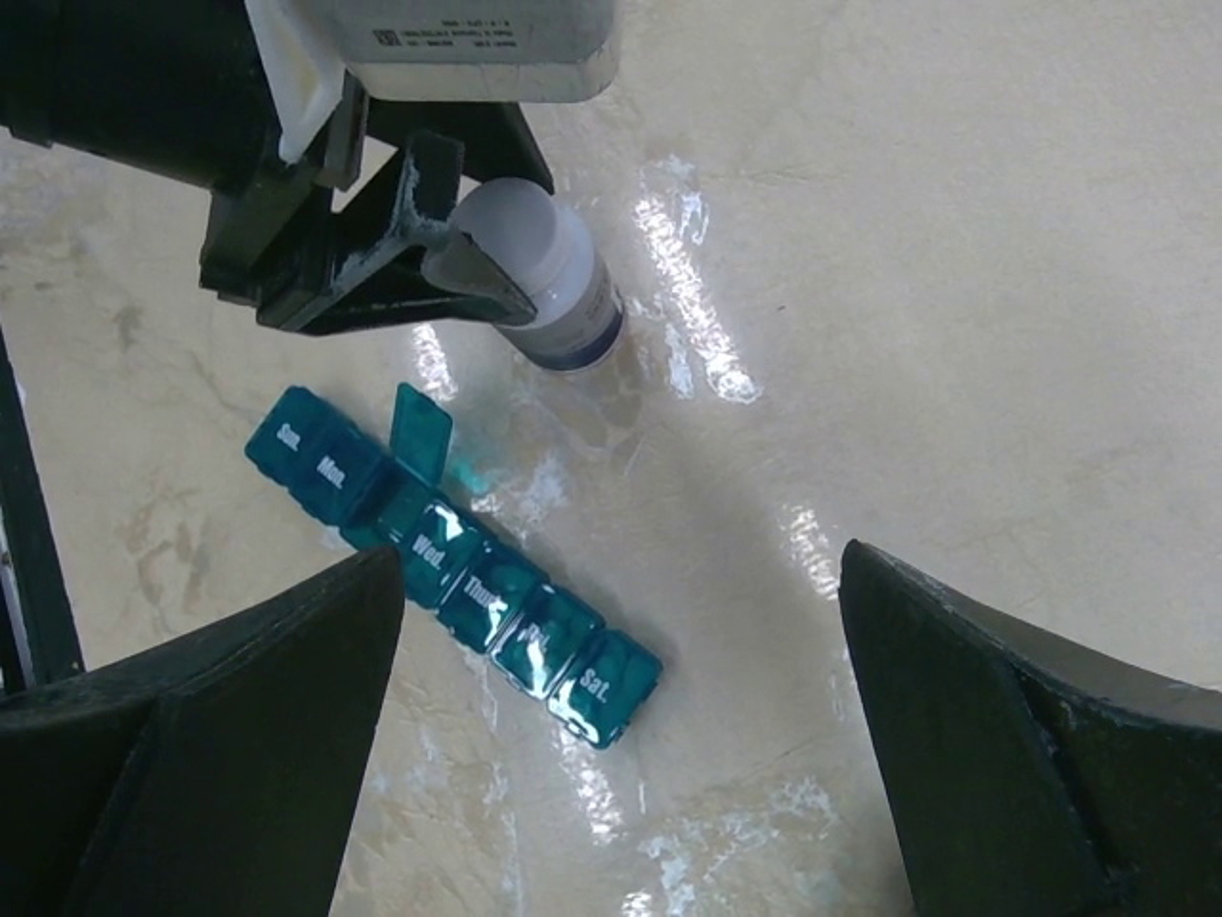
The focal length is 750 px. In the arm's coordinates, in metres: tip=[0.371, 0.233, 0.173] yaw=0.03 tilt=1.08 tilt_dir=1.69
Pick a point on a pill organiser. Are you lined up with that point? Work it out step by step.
Pill organiser: at (489, 597)
Spot straight below the gripper: (690, 591)
Error right in the image: about -0.077 m
Error up in the image: about -0.002 m
Image right, in the arm's axes = (cos(yaw), sin(yaw)) = (cos(0.03), sin(0.03)) = (1.000, 0.030)
Image up, in the arm's axes = (-sin(yaw), cos(yaw)) = (-0.030, 1.000)
Move = error right * image right + error up * image up = -0.077 * (1.000, 0.030) + (-0.002) * (-0.030, 1.000) = (-0.077, -0.004) m
New position = tip + move = (0.371, 0.233) + (-0.077, -0.004) = (0.294, 0.229) m
Length of the move = sqrt((-0.077)^2 + (-0.004)^2) = 0.077 m
Lined up (within 0.02 m)? 0.077 >= 0.02, so no
